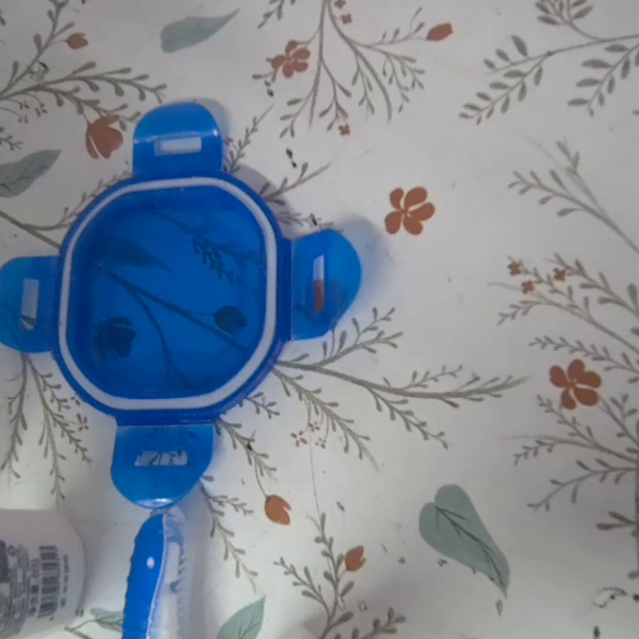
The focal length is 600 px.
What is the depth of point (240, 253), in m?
0.206
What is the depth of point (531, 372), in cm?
18.6
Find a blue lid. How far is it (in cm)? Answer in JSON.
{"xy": [171, 297], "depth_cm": 20.9}
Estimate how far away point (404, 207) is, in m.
0.202
